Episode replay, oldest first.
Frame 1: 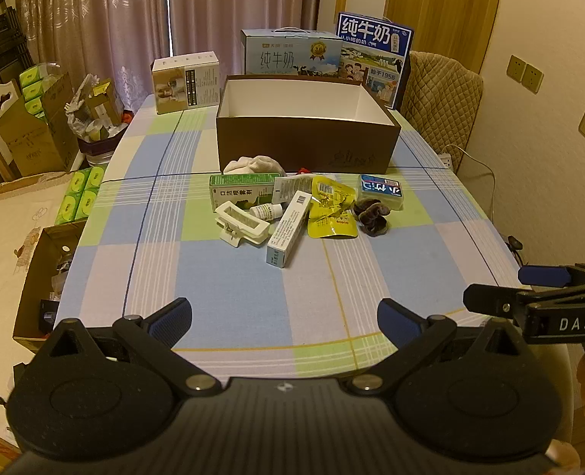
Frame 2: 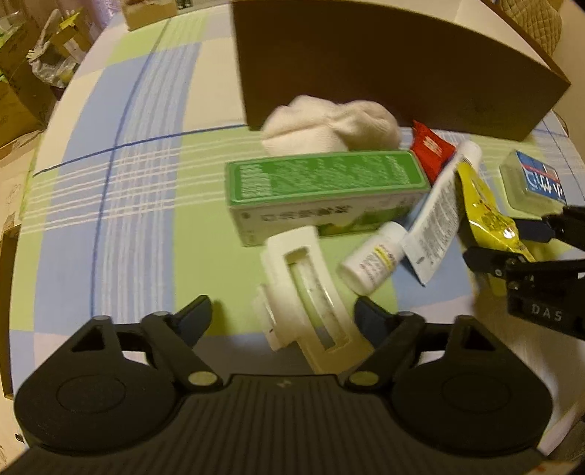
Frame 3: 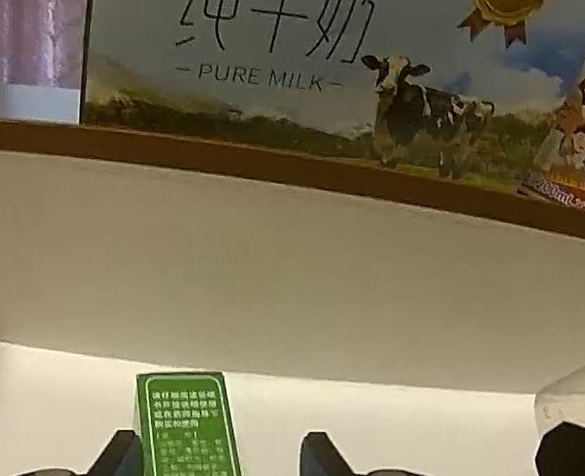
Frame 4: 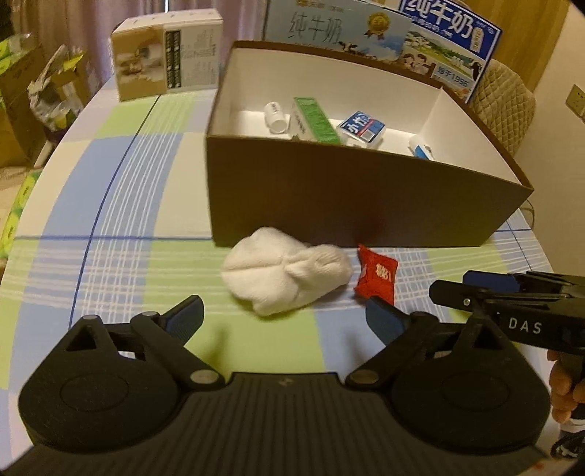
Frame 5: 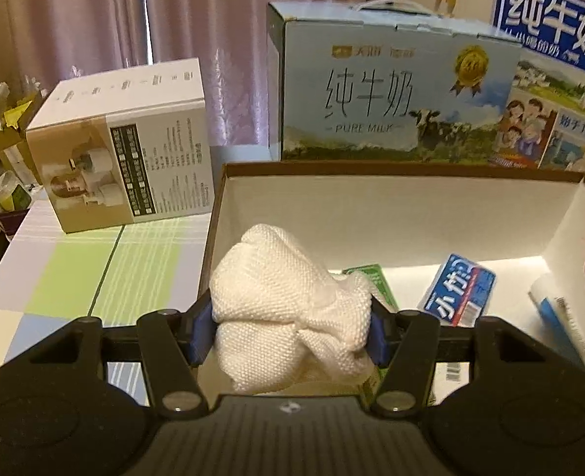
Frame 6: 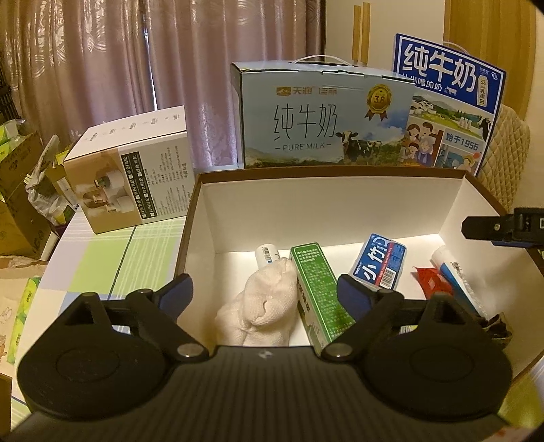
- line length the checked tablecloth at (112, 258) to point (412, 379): 357 millimetres
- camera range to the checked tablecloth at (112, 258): 301 millimetres
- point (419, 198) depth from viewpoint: 280 millimetres
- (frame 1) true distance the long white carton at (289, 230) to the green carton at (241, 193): 104 millimetres
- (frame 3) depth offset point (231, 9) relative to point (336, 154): -70 millimetres
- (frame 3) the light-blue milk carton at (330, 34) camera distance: 306 millimetres
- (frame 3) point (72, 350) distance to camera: 271 millimetres
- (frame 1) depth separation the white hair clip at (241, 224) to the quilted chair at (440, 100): 476 millimetres
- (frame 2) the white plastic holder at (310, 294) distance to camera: 149 millimetres
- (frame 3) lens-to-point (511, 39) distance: 329 millimetres
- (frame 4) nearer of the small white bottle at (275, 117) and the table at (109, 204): The table
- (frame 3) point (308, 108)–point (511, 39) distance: 117 millimetres
